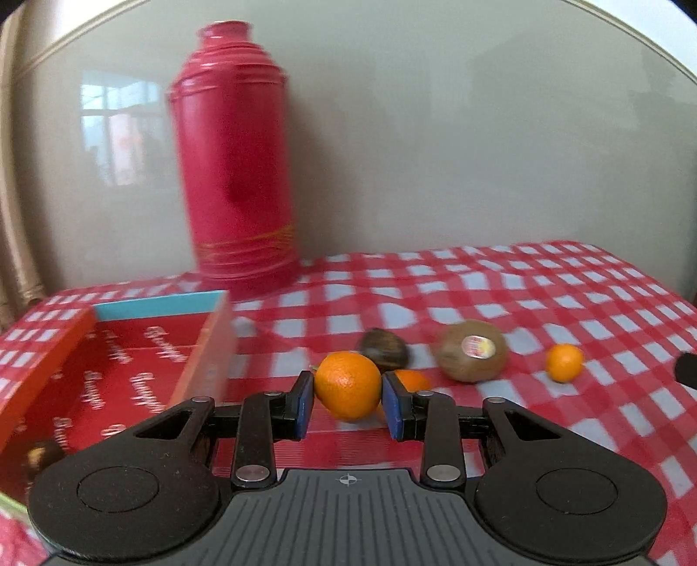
depth from camera for the dark brown fruit seen at (384, 346)
Measure in cm. 25.1 cm.
Depth reading at the tall red thermos seen at (235, 157), in cm? 30.4 cm.
What's the camera's distance to the sticker seen at (479, 346), in cm? 22.0 cm.
Could you estimate how far the small orange seen at (564, 362) is from the camera, in cm? 21.1 cm.
Find out if the spot at pixel (450, 62) is farther than 20 cm from the camera
(yes/no) Yes.
what is distance of the spot at pixel (381, 348) to the camera
Measure in cm. 25.1 cm.
Find the depth of the open red box seen at (109, 370). Measure in cm. 26.1 cm.
closer to camera: the spot at pixel (589, 222) or the spot at pixel (308, 451)? The spot at pixel (308, 451).
